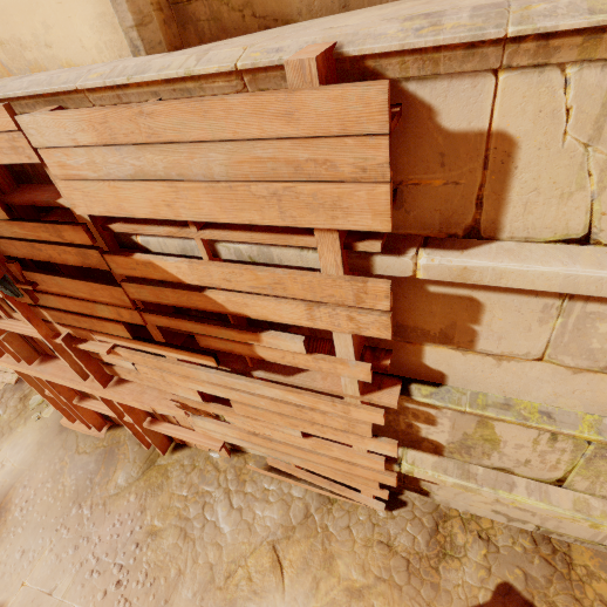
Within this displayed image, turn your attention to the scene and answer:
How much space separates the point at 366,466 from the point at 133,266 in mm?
2608

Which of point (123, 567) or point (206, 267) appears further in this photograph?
point (123, 567)

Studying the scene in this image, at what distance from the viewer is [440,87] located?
56.4 inches

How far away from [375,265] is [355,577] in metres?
3.33

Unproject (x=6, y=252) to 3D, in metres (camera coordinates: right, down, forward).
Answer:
(-2.43, -0.42, 3.05)

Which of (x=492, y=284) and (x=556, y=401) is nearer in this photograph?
(x=492, y=284)

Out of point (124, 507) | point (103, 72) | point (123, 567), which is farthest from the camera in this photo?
point (124, 507)

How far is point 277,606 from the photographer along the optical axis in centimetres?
381

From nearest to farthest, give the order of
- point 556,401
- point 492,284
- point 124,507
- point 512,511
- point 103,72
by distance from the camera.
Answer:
point 492,284 → point 103,72 → point 556,401 → point 512,511 → point 124,507

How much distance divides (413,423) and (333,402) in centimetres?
73

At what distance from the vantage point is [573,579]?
10.8 feet

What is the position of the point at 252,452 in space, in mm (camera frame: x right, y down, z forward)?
(-658, 1920, 4934)

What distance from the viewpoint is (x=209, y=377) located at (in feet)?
10.9

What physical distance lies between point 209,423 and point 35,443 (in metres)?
4.33

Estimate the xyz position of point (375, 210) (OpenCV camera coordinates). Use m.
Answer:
(0.31, -0.40, 1.57)

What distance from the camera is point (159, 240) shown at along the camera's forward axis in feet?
8.00

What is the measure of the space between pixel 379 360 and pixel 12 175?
304 centimetres

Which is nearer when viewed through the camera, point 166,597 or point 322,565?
point 322,565

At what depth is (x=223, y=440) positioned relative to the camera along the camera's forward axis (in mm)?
4300

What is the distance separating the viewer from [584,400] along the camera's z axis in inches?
91.1

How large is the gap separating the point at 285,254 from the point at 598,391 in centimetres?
200

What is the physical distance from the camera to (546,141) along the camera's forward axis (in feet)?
4.71

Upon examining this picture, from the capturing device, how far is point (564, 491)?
2915 millimetres
